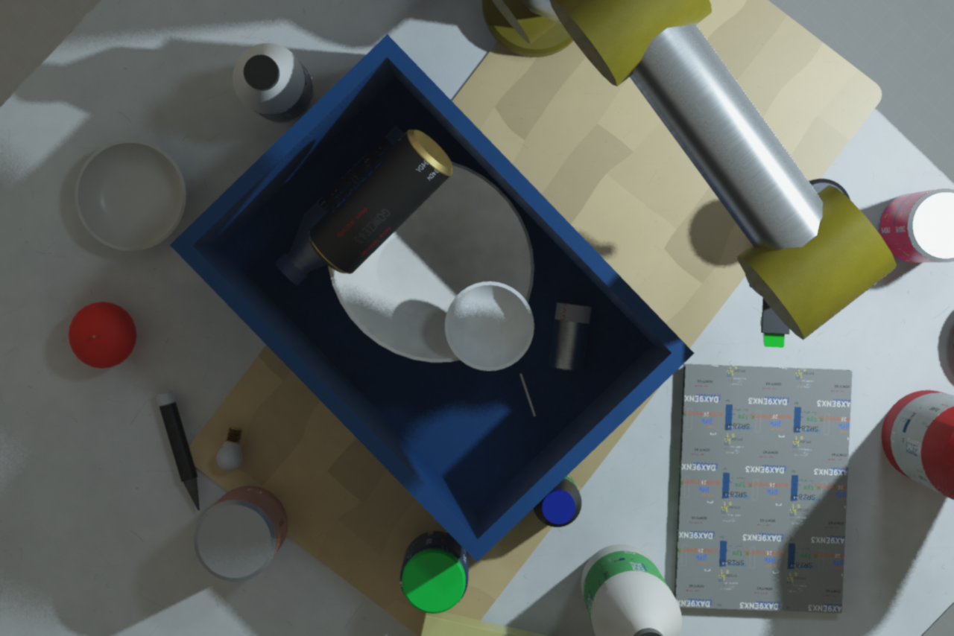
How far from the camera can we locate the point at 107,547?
1735mm

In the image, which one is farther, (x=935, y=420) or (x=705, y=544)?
(x=705, y=544)

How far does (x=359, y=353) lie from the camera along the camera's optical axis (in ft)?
5.656

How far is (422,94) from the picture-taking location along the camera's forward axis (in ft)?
5.084

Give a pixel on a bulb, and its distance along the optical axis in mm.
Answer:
(231, 450), 1708 mm

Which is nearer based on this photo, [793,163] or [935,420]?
[793,163]

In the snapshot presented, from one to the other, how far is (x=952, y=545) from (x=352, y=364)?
60.0 centimetres

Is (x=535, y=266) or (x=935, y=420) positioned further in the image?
(x=535, y=266)

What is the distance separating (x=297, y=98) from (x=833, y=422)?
58.8 cm

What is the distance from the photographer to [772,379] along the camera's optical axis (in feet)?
5.621

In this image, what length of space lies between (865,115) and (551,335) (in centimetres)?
36.4

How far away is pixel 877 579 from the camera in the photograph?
173.6 centimetres

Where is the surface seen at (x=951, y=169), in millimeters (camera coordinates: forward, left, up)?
(2600, -681, 214)

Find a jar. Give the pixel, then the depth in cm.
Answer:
(434, 572), 162.4 cm

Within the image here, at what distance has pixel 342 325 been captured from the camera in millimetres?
1723

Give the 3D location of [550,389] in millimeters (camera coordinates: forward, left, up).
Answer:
(1725, -70, -68)

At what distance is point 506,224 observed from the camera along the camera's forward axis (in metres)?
1.673

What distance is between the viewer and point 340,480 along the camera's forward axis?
5.678 ft

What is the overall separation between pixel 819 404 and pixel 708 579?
0.197 meters
